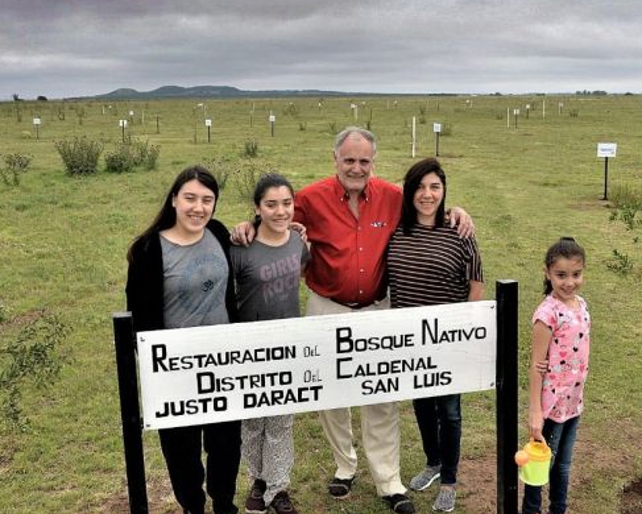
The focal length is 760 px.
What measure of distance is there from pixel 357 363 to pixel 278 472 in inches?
39.7

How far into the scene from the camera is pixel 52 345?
384 cm

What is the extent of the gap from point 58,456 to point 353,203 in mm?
2946

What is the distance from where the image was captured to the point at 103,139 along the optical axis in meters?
29.9

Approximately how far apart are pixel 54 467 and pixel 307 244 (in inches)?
103

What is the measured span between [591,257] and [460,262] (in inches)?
304

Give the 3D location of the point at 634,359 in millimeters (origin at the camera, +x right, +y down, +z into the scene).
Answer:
(3003, 982, 7441)

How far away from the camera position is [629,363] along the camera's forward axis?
7.33 meters

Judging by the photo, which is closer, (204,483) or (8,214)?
(204,483)

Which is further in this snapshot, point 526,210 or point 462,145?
point 462,145

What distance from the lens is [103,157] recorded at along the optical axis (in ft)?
75.5

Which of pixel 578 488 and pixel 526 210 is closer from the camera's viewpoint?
pixel 578 488

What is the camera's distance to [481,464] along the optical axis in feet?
17.7

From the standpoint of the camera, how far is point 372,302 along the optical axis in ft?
14.3

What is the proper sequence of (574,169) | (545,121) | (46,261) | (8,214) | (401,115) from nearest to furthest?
(46,261) → (8,214) → (574,169) → (545,121) → (401,115)

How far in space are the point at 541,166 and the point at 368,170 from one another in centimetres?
1895

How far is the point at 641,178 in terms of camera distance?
63.4 feet

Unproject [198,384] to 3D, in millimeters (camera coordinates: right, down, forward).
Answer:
(-613, 635, 3759)

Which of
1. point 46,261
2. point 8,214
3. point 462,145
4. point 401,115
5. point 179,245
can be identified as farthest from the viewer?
point 401,115

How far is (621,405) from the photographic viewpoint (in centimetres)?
637

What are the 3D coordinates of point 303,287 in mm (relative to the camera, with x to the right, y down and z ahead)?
(-220, 389, 9535)

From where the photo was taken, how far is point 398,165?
71.7 ft

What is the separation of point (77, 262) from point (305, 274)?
723 centimetres
